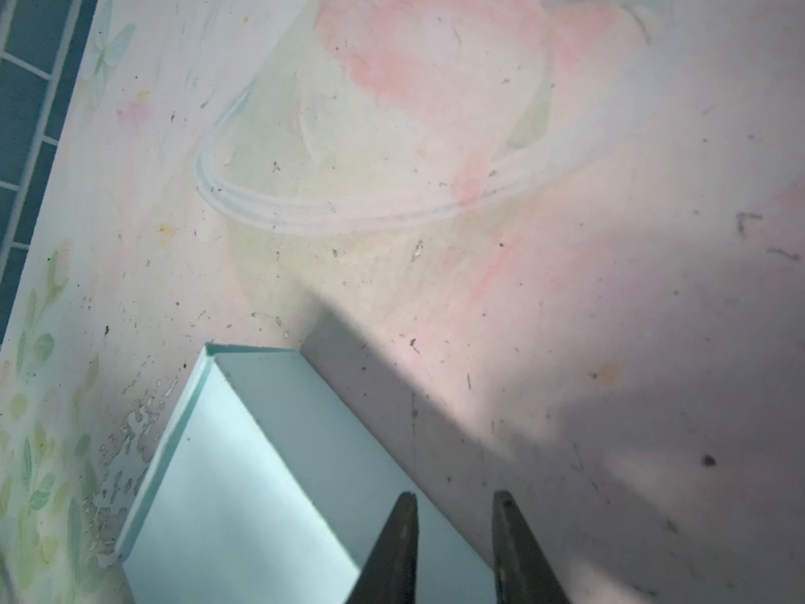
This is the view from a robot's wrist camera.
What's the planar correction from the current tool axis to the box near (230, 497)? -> Left 0.08 metres, down 0.02 metres.
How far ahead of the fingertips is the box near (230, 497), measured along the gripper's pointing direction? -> 0.02 metres.
